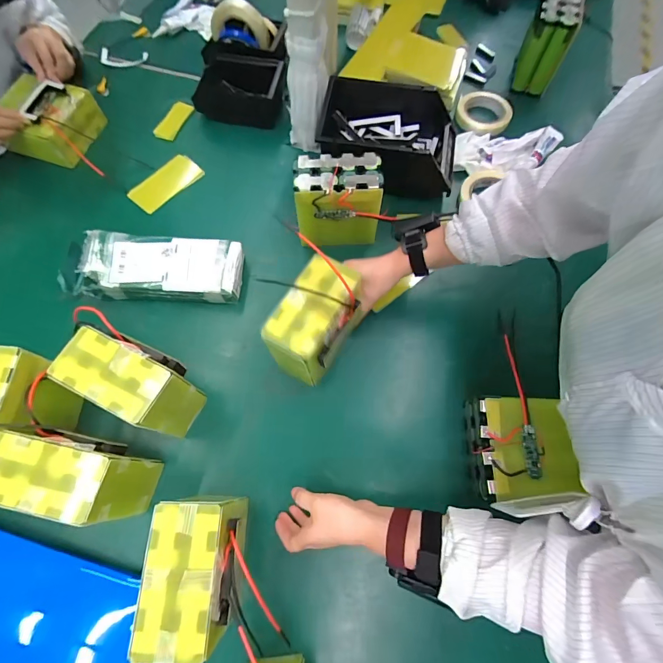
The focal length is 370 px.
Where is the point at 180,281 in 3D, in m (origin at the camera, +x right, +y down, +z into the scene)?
(-0.247, -0.081, 0.606)

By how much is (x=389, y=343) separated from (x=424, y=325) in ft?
0.232

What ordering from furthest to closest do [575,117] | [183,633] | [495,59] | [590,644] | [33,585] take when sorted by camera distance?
[575,117], [495,59], [33,585], [183,633], [590,644]

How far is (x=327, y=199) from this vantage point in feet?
1.863

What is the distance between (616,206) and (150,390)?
0.493 meters

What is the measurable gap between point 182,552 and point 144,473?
0.434ft

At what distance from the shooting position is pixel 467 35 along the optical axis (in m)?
0.945

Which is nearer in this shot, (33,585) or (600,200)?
(600,200)

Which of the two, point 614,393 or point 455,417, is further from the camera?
point 455,417

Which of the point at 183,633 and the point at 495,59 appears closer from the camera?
the point at 183,633

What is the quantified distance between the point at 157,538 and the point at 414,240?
48.1cm

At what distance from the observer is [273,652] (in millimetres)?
472

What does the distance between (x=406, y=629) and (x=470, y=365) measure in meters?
0.380

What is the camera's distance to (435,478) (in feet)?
1.824

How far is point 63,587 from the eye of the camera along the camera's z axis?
51.9 centimetres

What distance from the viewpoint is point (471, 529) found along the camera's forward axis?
0.379 metres

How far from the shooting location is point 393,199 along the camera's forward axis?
72.0 centimetres

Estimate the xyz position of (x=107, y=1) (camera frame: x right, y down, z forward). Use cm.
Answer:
(-74.9, -110.6, 124.1)

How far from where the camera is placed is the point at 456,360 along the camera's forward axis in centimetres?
61.9

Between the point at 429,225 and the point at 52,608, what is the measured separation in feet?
2.453

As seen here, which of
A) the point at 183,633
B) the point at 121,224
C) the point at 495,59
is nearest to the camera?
the point at 183,633

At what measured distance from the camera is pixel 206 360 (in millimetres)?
631

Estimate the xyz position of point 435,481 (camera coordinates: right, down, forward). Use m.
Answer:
(0.156, 0.225, 0.554)
